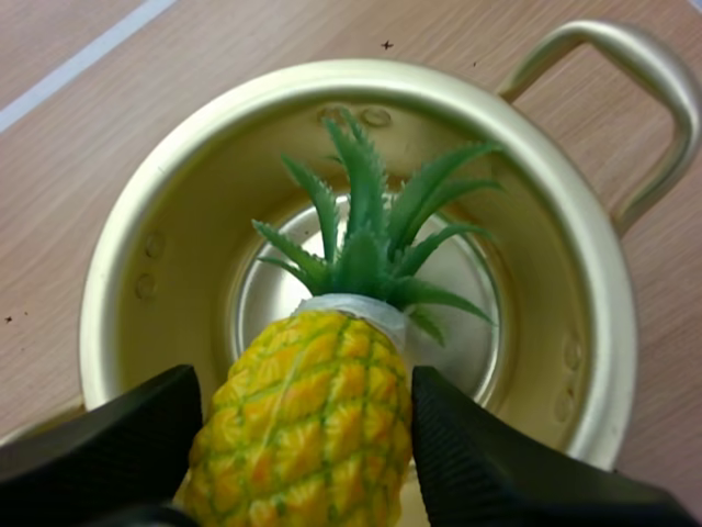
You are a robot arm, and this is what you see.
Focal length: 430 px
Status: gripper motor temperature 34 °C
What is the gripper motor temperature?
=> The gripper motor temperature is 34 °C.
How far away does the point at (616, 378) sit from the point where this was shot? Tell me briefly.
=> 10.1 cm.
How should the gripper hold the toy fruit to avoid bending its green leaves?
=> Grip it by the yellow body
For the open pot located at (166, 210) and the point at (391, 414), whose distance to the camera is larger? Tell me briefly.
=> The open pot located at (166, 210) is deeper.
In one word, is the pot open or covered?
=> Open
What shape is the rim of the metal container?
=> Round, like a circle
